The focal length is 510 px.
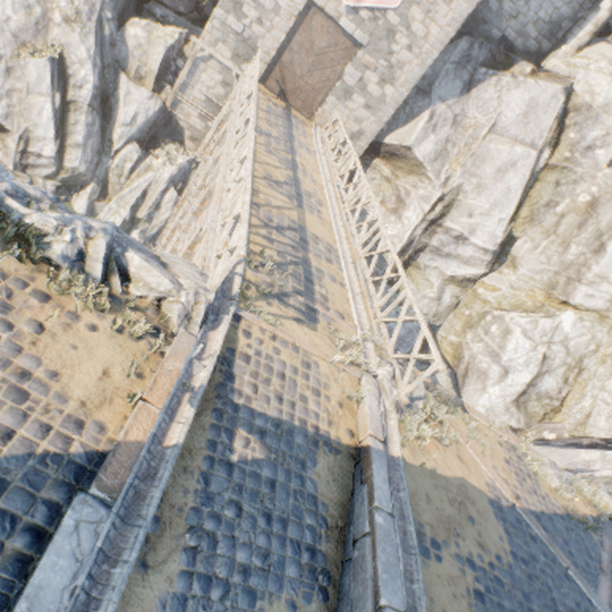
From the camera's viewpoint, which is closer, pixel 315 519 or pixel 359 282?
pixel 315 519

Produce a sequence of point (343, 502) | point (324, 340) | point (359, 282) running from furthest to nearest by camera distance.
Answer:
point (359, 282) → point (324, 340) → point (343, 502)

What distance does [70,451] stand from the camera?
200 inches

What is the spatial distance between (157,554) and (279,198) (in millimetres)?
10383

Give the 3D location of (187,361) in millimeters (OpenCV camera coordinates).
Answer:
(-1666, 794, 7046)

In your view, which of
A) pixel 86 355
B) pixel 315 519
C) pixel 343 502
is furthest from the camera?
pixel 343 502

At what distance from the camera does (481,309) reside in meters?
25.0

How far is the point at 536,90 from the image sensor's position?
25.3m

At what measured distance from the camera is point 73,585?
13.5 ft

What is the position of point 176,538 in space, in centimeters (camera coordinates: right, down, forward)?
(-153, 275, 582)

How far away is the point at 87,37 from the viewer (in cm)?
2115

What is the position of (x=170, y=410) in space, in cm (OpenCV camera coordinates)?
(-170, 132, 624)

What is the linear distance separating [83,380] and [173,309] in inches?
78.1

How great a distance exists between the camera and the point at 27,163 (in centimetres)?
2163

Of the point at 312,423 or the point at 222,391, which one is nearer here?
the point at 222,391

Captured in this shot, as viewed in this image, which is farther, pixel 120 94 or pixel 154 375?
pixel 120 94

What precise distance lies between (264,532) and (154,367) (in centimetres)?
263

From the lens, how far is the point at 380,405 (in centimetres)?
932

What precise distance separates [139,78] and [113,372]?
68.3 ft

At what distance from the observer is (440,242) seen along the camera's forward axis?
2593cm

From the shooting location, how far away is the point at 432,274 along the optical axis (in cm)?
2592

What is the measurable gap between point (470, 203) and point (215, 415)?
21.8 metres

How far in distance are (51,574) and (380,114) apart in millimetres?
24230
